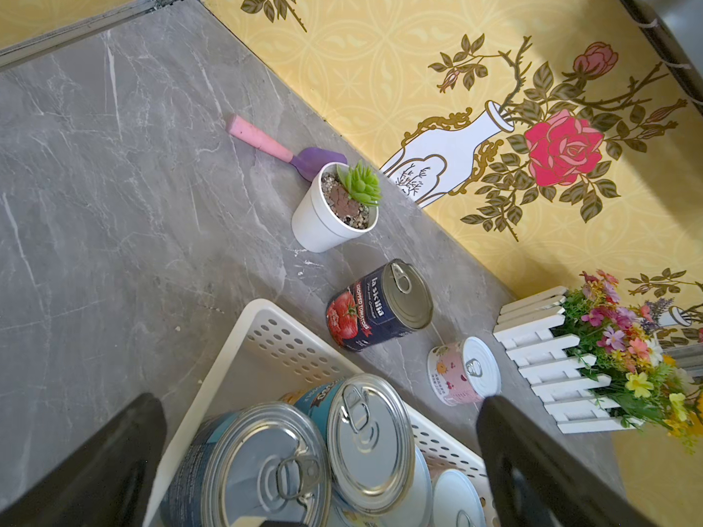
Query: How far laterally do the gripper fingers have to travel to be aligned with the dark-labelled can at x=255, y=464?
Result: left 1.4 in
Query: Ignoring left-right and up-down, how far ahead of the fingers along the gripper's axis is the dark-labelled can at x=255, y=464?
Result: 2.2 in
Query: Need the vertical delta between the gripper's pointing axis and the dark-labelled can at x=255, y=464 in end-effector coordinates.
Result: down 4.9 in
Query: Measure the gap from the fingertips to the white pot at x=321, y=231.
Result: 12.2 in
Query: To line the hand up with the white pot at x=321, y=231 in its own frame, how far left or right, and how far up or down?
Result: right 0.3 in and down 3.9 in
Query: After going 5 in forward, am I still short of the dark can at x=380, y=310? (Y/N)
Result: Y
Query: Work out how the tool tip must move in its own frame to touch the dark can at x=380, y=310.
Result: right 2.7 in, down 5.5 in and forward 8.1 in
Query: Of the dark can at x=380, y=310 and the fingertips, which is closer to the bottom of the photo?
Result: the fingertips
